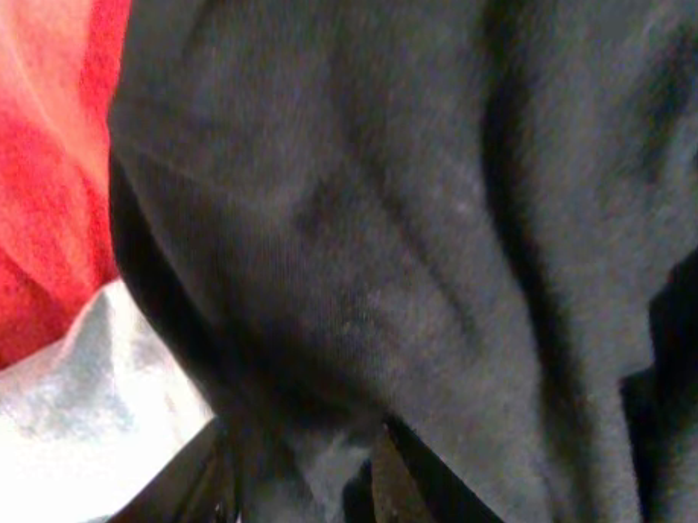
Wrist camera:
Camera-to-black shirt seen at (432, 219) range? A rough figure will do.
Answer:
9 centimeters
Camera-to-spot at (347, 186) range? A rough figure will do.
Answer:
9 centimeters
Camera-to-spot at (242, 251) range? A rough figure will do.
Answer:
9 centimeters
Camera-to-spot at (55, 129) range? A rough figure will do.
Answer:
10 centimeters
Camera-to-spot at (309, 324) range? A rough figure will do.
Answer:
9 centimeters
